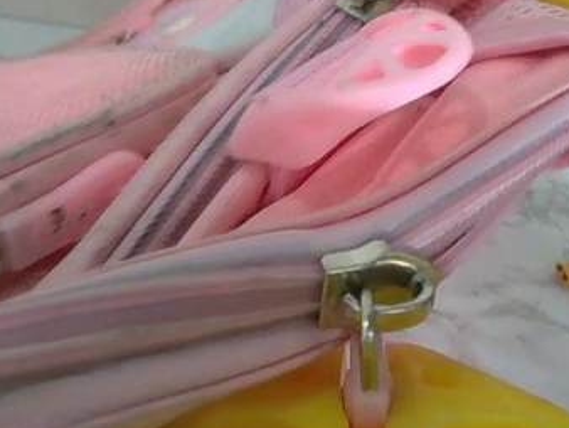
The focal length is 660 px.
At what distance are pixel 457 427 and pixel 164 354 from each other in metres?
0.031

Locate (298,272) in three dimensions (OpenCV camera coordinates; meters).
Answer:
(0.002, 0.006, 0.070)

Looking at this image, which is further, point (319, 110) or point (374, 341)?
point (319, 110)

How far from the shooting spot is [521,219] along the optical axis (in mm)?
421

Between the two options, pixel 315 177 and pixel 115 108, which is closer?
pixel 315 177

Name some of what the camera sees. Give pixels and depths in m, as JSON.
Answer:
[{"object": "metal zip slider", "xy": [374, 285], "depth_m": 0.073}]

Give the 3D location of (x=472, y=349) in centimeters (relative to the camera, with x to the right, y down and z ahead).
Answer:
(9.8, 7.1, 33.9)

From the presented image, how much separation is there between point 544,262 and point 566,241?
3.0 centimetres

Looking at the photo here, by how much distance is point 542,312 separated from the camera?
365 mm

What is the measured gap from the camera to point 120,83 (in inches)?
5.09

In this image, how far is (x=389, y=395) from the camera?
0.075 meters

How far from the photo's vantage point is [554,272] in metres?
0.390

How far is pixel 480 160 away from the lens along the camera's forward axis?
8.1cm

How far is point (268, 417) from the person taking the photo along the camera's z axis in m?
0.073

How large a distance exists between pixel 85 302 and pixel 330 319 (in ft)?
0.083

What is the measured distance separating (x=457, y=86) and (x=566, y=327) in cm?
30.2

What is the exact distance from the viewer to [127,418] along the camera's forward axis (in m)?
0.064

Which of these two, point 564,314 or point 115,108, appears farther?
point 564,314
